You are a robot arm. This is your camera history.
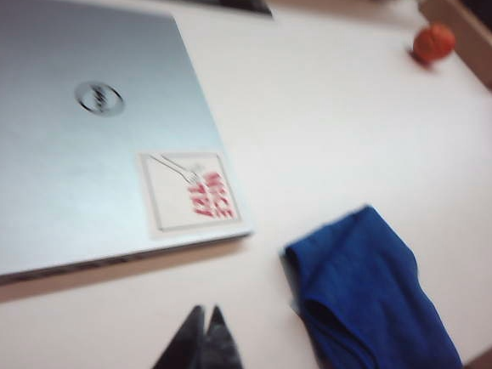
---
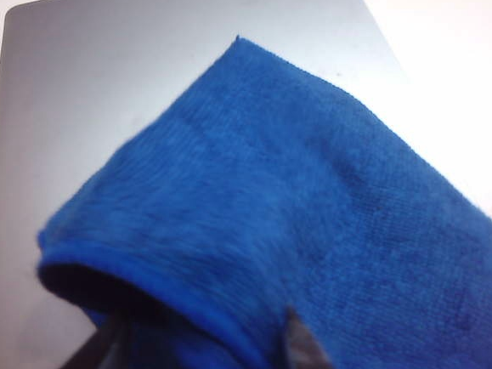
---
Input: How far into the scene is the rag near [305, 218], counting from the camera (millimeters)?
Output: 153
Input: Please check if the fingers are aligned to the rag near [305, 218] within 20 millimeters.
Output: no
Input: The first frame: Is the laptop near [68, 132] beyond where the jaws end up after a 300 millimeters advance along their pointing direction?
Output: no
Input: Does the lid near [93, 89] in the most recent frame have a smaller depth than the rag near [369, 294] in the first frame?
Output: yes
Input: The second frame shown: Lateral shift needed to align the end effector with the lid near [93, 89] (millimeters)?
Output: left 79
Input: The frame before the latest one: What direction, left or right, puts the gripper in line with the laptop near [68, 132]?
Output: left
